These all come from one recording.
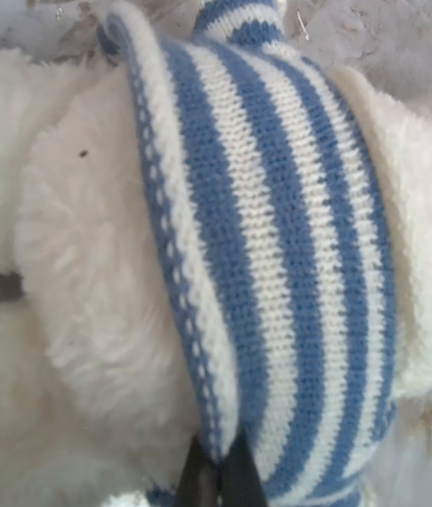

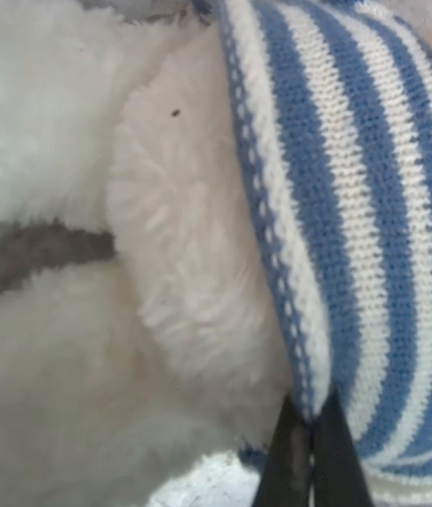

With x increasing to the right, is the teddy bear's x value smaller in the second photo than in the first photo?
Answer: No
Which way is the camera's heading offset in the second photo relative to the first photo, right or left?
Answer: Left
